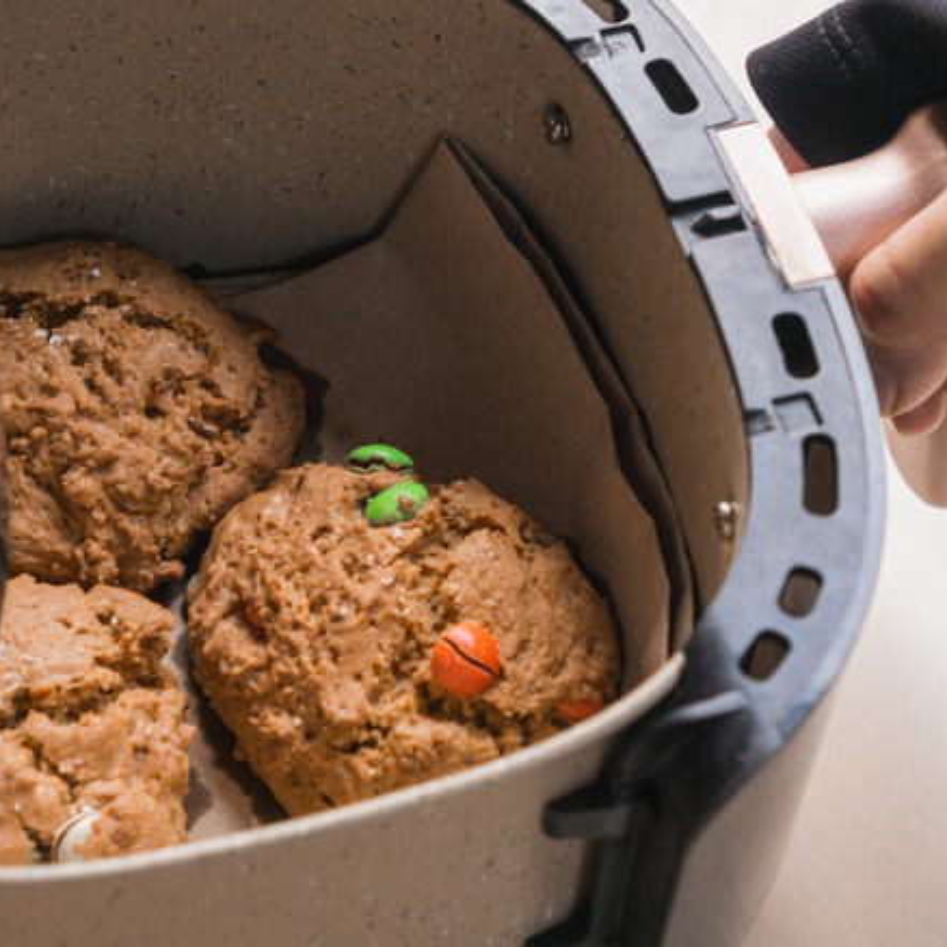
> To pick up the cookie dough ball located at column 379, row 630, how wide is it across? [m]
About 0.098 metres.
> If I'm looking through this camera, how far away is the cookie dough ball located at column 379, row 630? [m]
Somewhere near 0.602 metres.
